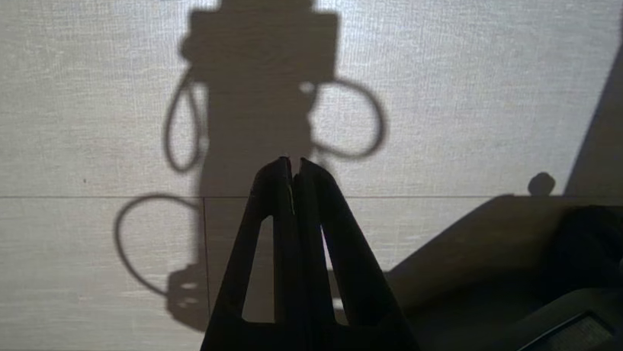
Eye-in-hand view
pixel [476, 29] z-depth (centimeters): 46.8
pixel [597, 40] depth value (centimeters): 48.4
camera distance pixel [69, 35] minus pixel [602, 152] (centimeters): -9.7
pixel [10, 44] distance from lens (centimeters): 42.6
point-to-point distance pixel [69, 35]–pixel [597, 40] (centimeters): 47.5
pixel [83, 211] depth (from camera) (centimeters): 49.0
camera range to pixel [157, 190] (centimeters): 49.0
